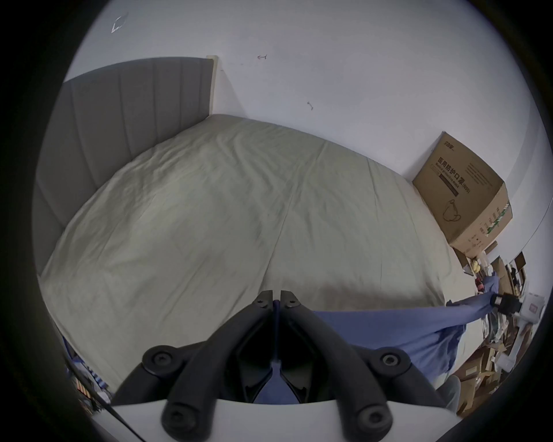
Question: Give me the depth of point (384, 248). Answer in cm. Number only.
Answer: 40.0

Question: Say the depth of point (355, 215). Answer in cm. Number only.
Answer: 45.8

Question: I'd like to know the distance between point (204, 265) and point (259, 244). Answer in cm. Number only.
Answer: 11.6

Question: What's the distance from my viewpoint to point (328, 148), in cm? Number only.
Answer: 79.8

Question: Give me the range from the camera to point (219, 318). Answer in cm. Number only.
Answer: 21.8

Question: Along the viewing direction, how far away is point (306, 87), in cm? Number only.
Answer: 68.3

Question: How much distance separates the camera from point (204, 265), in cm? Number only.
Answer: 27.0

Question: Find the distance between point (259, 244) and the camera. Answer in cm. Number only.
Answer: 32.5

